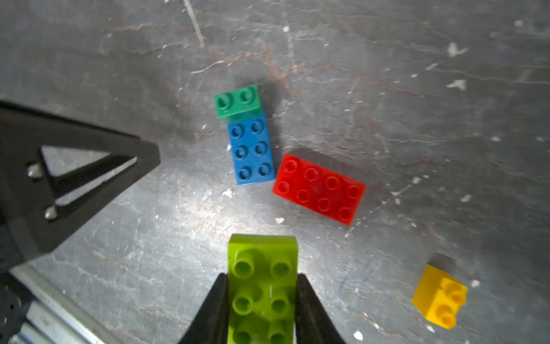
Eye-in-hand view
Depth estimate for pixel x=299, y=197, please.
A: 288 mm
B: 144 mm
B
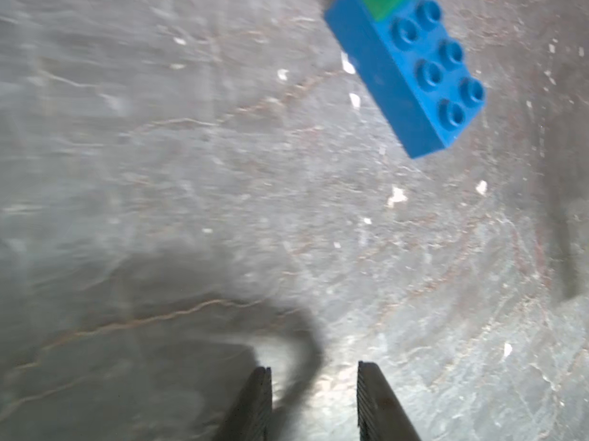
Depth estimate for pixel x=213, y=425, please.
A: 94 mm
B: 195 mm
A
